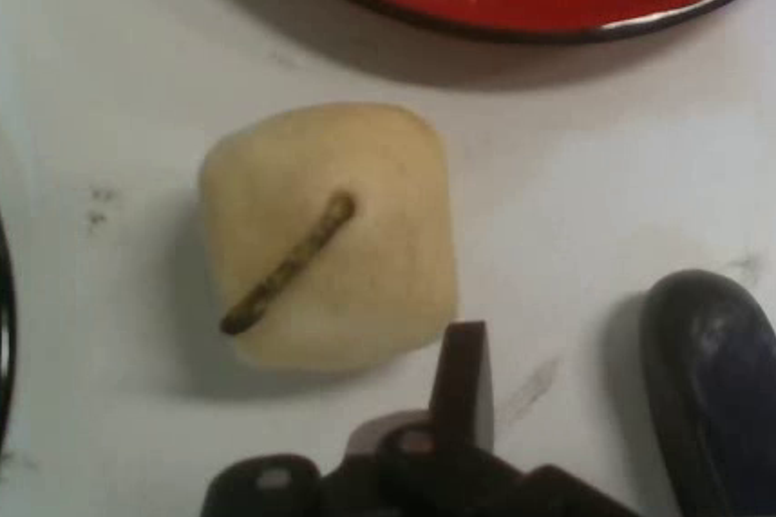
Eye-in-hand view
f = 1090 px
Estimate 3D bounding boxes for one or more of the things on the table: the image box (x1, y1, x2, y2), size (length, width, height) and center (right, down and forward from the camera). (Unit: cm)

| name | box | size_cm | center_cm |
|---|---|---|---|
| pale yellow toy fruit | [199, 103, 458, 371] | [6.0, 5.7, 8.9] | [-1.3, -0.2, 28.8] |

